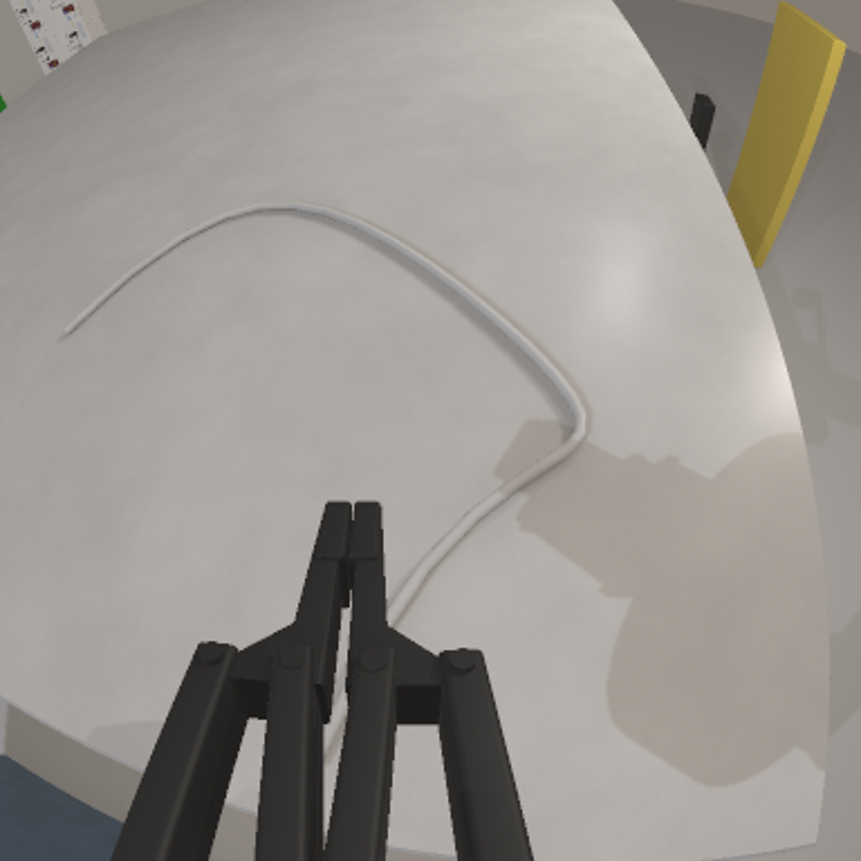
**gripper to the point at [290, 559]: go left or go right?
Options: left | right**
left

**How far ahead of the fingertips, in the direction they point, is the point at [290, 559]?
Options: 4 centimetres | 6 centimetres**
4 centimetres

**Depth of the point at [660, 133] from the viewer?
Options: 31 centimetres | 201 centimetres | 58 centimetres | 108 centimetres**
31 centimetres

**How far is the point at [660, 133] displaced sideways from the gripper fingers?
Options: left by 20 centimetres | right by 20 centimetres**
right by 20 centimetres

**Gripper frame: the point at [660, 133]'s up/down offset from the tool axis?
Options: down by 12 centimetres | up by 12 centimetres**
up by 12 centimetres

